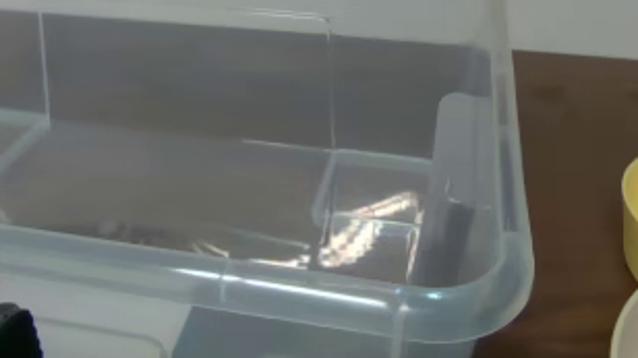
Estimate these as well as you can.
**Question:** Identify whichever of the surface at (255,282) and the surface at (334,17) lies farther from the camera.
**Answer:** the surface at (334,17)

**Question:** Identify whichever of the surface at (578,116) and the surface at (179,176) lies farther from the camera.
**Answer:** the surface at (578,116)

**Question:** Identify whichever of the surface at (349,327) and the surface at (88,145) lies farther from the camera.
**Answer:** the surface at (88,145)

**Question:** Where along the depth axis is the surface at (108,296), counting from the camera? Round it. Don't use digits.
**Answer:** eighteen centimetres

